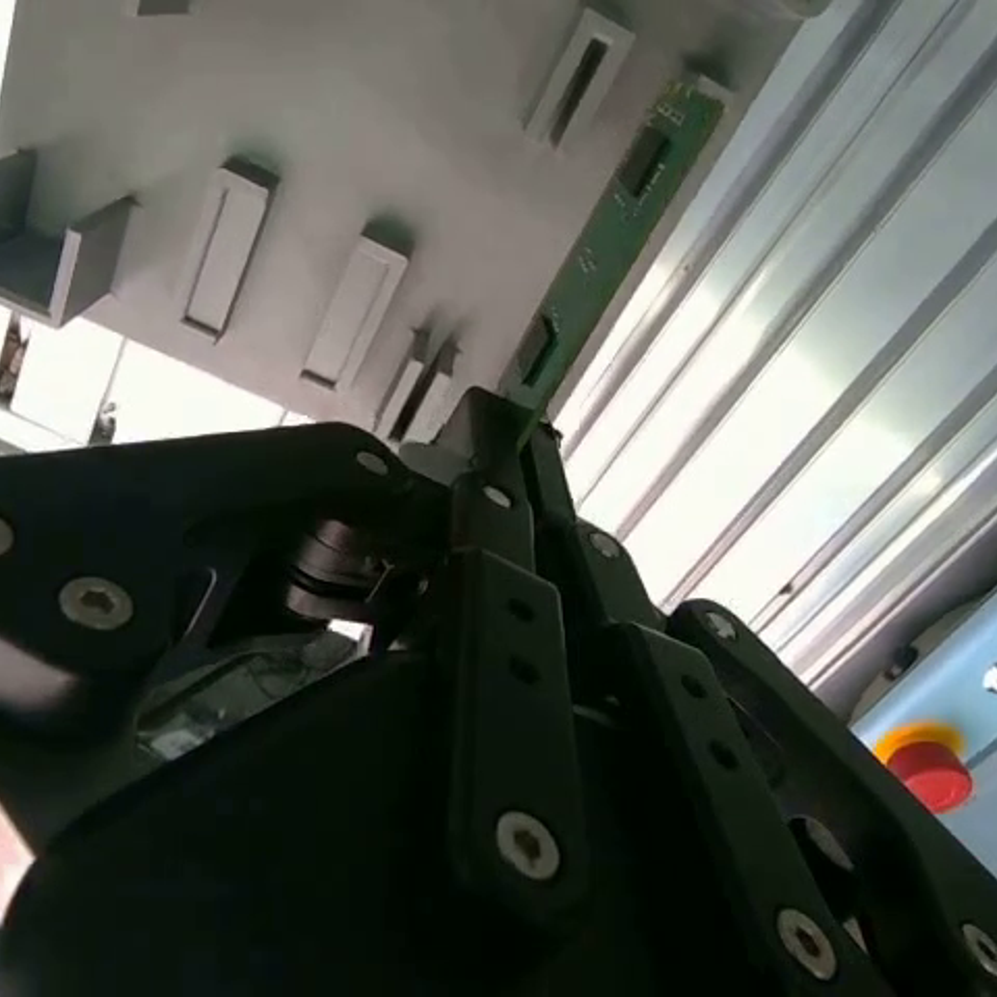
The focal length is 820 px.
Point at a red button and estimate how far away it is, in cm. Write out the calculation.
Location: (927, 767)
Edge pixels: (906, 746), (963, 803)
Apparent size = √((963 - 906)² + (803 - 746)²) = 81 px
Actual size ≈ 3.0 cm
Depth = focal length × actual size / apparent size = 820 × 3.0 / 81 = 30.4 cm
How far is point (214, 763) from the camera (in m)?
0.066
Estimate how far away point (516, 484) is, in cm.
12.9
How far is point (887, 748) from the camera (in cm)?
33.2
